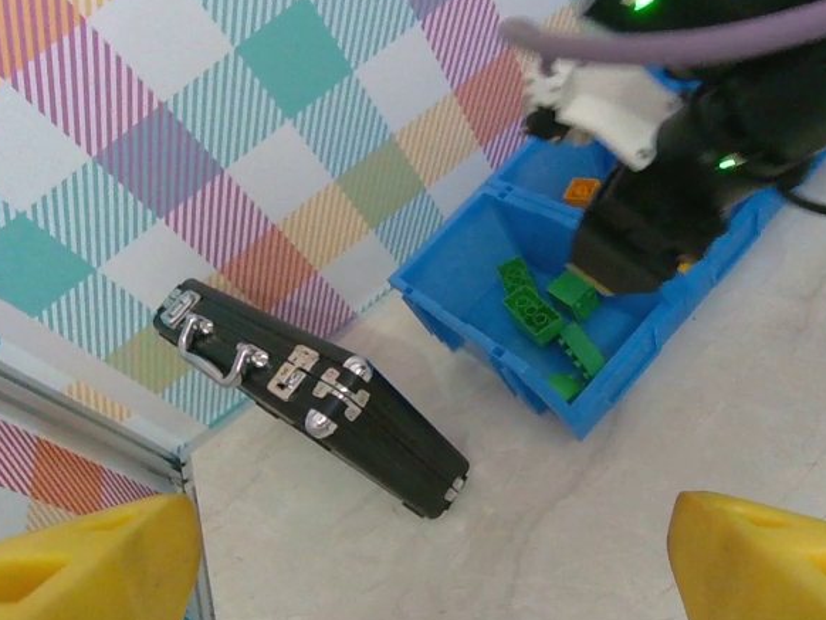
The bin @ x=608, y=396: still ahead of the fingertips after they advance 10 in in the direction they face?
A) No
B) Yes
B)
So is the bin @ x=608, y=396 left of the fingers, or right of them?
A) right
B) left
A)
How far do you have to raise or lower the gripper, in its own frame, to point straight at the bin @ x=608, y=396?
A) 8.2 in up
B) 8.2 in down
B)
